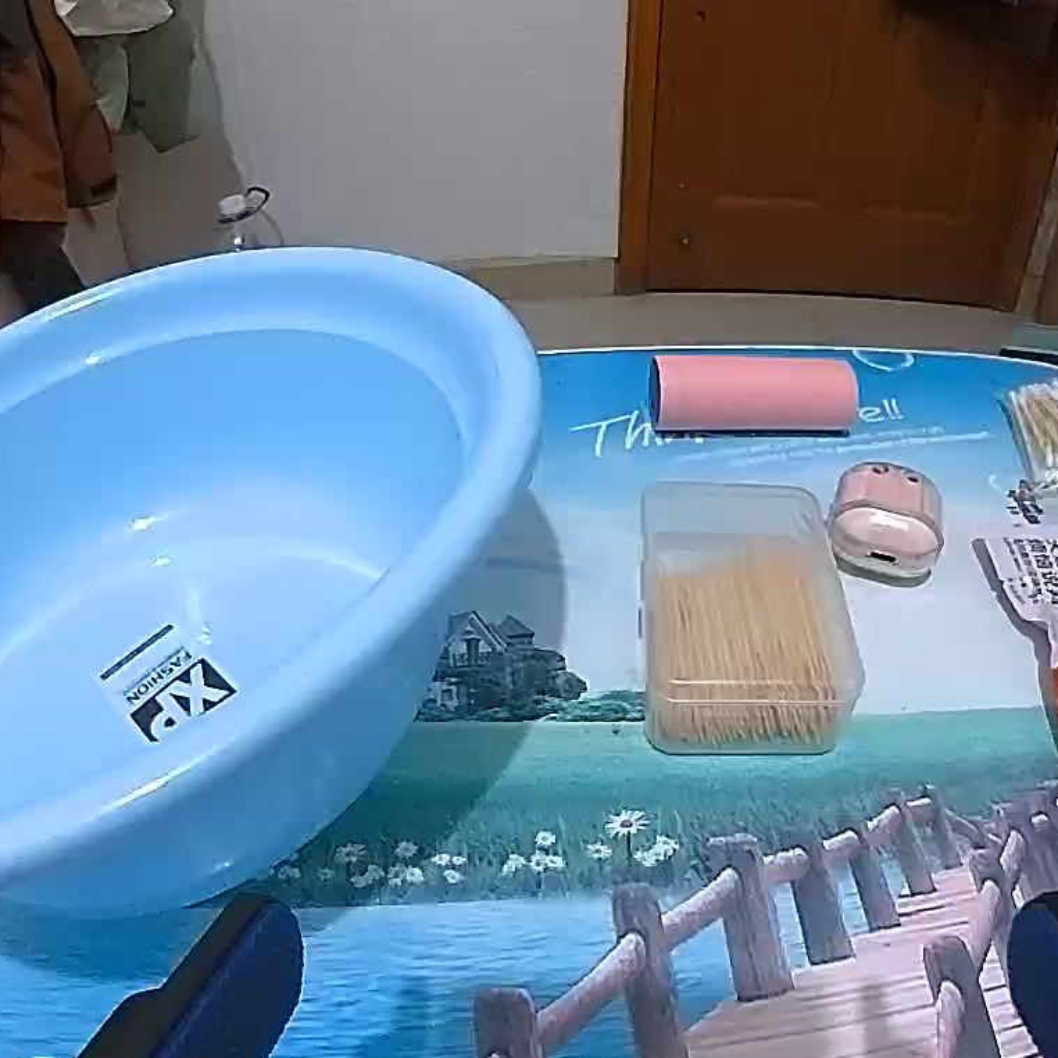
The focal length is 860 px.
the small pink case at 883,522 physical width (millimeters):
41
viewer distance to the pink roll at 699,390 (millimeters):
338
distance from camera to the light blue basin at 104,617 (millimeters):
263
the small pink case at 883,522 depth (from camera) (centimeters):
28.4
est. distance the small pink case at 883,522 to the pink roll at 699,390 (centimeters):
10.2
